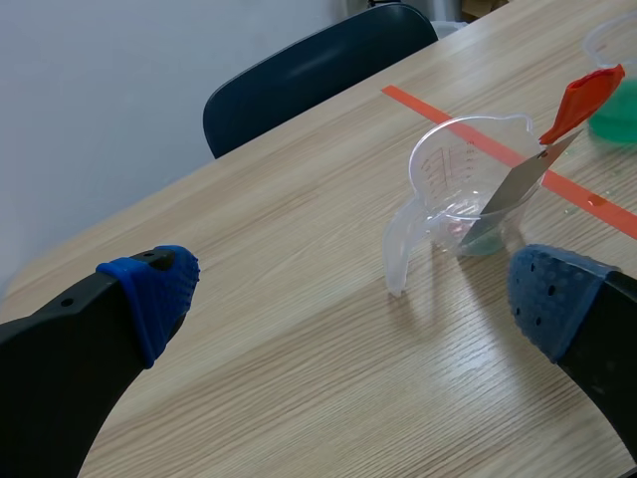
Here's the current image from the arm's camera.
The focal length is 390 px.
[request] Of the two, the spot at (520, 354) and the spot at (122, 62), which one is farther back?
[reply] the spot at (122, 62)
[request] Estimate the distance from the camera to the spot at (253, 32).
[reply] 51.1 in
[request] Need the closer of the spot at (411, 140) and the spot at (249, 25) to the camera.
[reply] the spot at (411, 140)
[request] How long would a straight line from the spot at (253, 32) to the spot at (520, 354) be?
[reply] 53.2 in
